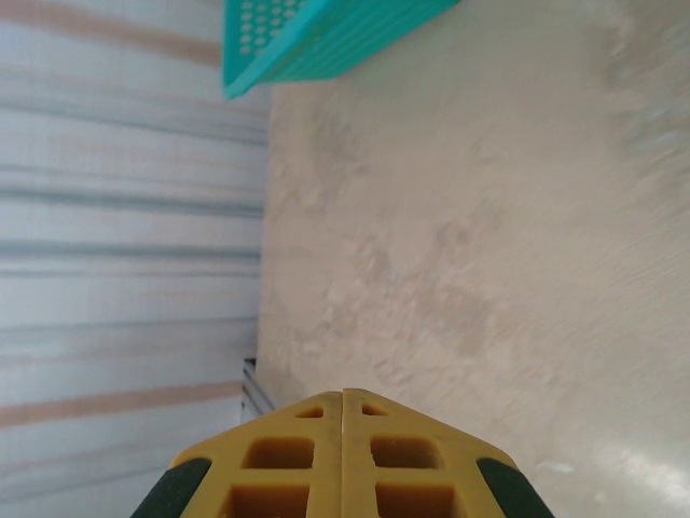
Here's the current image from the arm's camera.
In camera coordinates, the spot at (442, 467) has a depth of 6.4 cm.
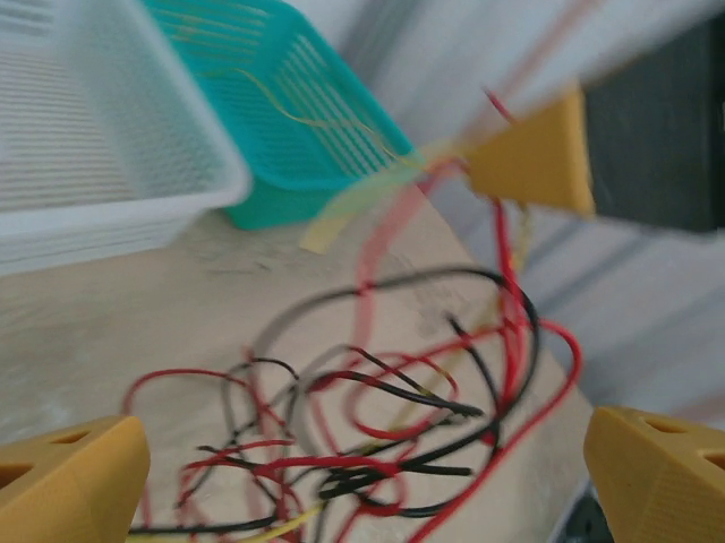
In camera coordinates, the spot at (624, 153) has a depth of 11.7 cm.
